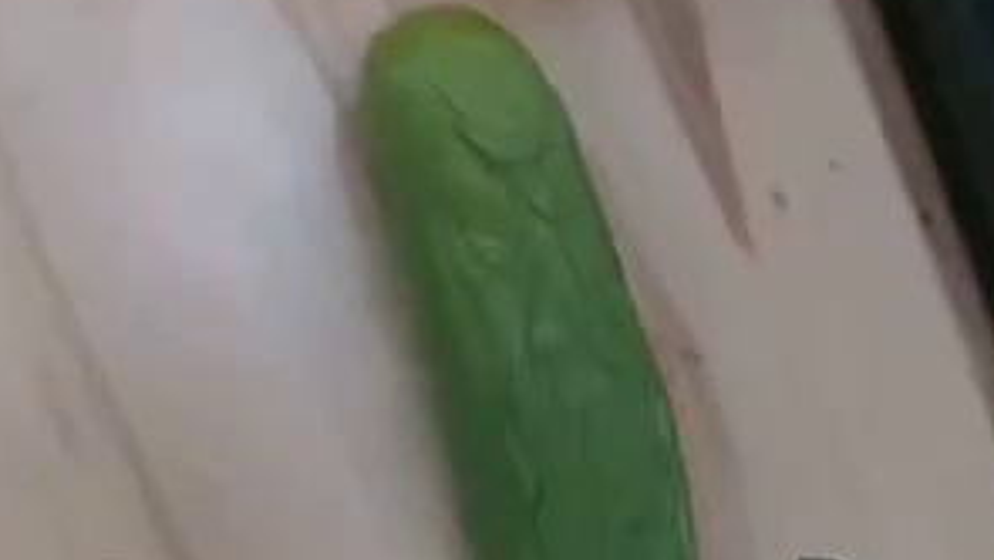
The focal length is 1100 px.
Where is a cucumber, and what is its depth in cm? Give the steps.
Location: (554, 423)
Opposite edges: (458, 489), (675, 430)
Size in the image = sqrt((675 - 458)^2 + (489 - 430)^2) = 225 px
Actual size ≈ 3.9 cm
Depth = focal length * actual size / size in the image = 1100 * 3.9 / 225 = 19.1 cm
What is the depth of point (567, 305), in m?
0.181
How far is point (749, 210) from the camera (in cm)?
22.3
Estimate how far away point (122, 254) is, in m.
0.202
